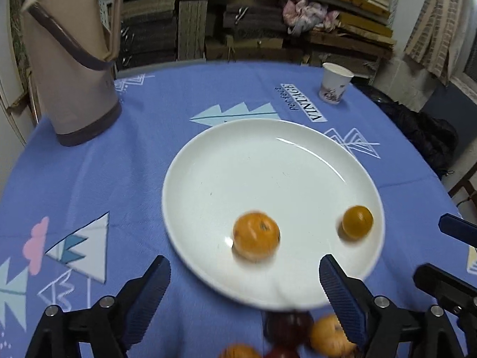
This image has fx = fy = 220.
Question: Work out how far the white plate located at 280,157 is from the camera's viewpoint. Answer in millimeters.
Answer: Roughly 301 millimeters

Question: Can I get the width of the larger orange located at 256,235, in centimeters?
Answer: Roughly 4.3 centimeters

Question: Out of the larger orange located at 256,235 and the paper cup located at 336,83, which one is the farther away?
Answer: The paper cup

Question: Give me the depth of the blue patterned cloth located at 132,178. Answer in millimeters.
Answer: Roughly 269 millimeters

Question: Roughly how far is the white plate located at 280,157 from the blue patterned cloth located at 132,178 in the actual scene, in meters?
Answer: Roughly 0.210 meters

